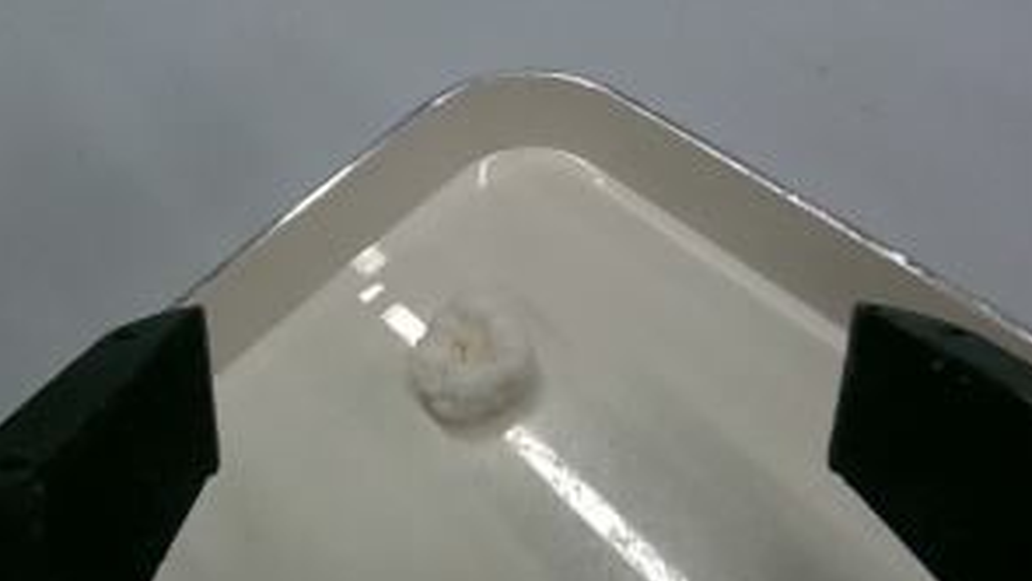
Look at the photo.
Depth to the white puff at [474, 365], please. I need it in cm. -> 13.9 cm
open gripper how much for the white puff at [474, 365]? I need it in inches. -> 0.9 in
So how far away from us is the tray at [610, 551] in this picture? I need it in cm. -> 12.9 cm
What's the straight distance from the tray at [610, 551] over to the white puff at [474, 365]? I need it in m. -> 0.039 m
